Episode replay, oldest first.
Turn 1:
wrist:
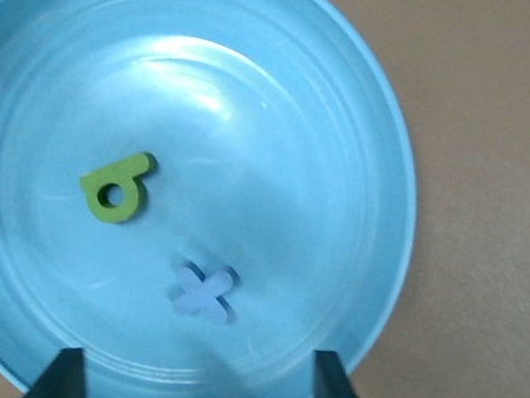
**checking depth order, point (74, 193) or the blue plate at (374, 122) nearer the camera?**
The blue plate at (374, 122) is the nearer one.

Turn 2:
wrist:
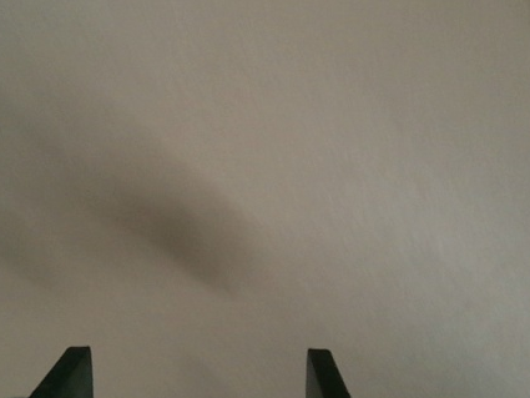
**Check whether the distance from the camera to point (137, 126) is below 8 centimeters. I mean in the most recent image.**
No.

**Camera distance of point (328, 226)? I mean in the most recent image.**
It's about 21.6 centimeters away.

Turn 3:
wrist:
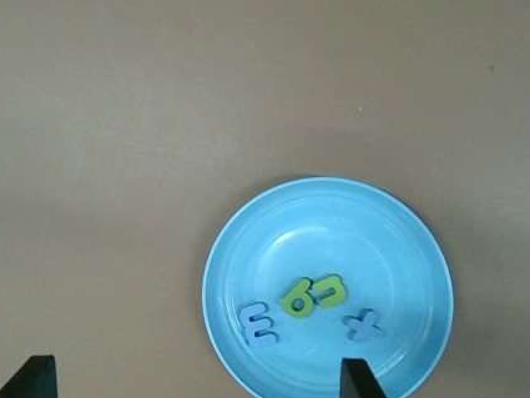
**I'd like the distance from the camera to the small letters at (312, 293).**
41.6 centimeters from the camera.

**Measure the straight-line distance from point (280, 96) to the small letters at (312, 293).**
My estimate is 17.1 centimeters.

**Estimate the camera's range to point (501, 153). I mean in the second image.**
It's 21.8 centimeters away.

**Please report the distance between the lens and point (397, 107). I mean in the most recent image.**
41.0 centimeters from the camera.

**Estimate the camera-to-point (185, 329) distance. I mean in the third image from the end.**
21.2 centimeters or so.

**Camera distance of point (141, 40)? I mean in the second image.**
Roughly 19.2 centimeters.

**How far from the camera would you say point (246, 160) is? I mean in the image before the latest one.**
It's roughly 20.6 centimeters from the lens.

